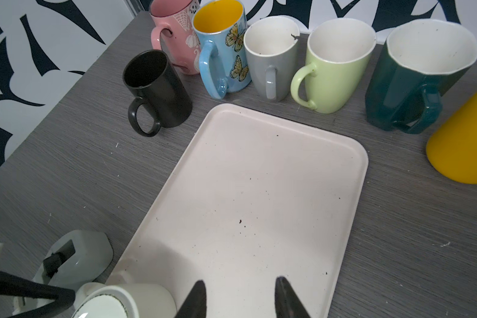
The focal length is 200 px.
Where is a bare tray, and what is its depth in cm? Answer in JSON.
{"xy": [247, 174], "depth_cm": 32.1}
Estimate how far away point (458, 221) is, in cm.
24.5
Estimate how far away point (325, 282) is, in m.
0.244
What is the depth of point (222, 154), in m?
0.344
